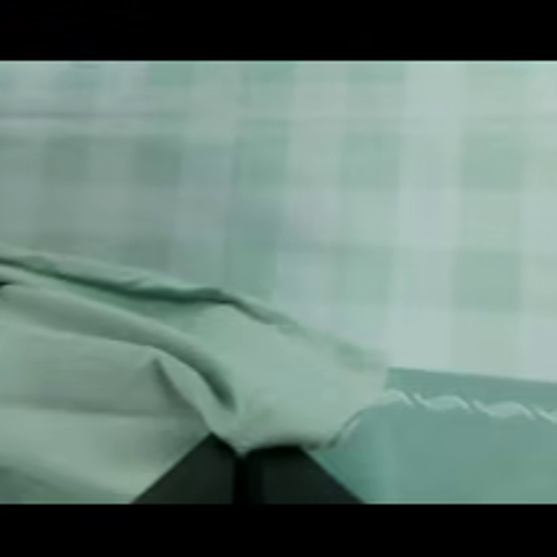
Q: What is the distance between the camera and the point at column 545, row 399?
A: 37.5 cm
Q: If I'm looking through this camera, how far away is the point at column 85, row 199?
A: 47.5 cm
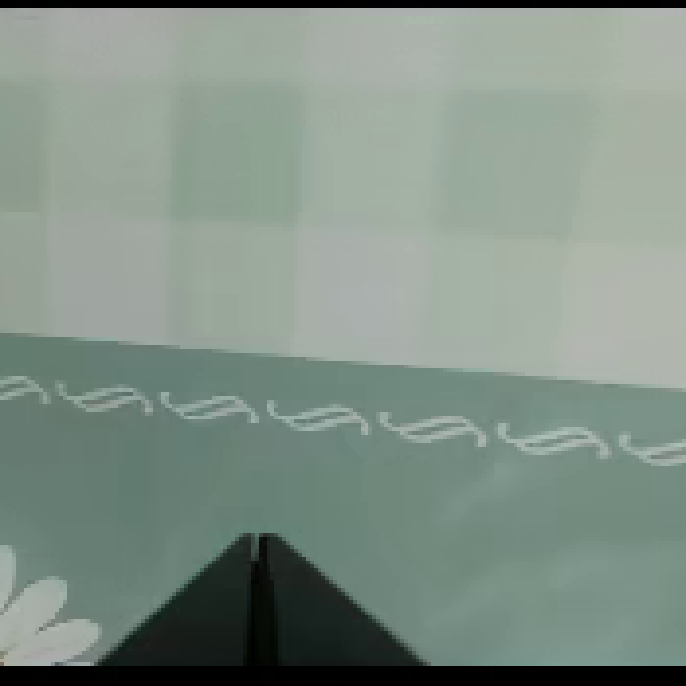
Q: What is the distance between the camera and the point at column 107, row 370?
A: 29.7 cm
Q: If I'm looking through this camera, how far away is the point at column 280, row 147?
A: 27.7 cm
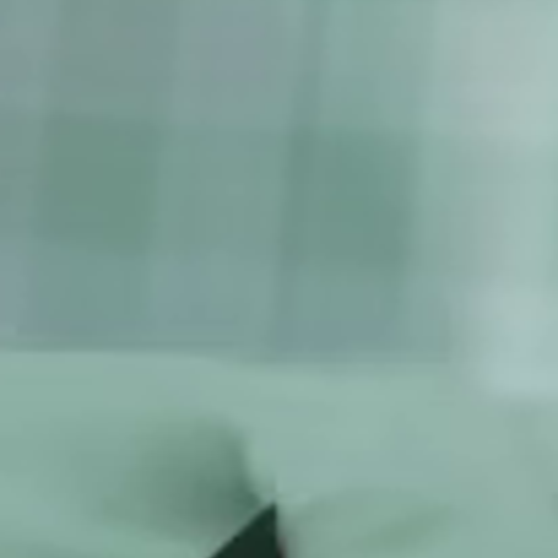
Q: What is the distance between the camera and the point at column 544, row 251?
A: 36.2 cm
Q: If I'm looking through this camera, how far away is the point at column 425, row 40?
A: 37.7 cm
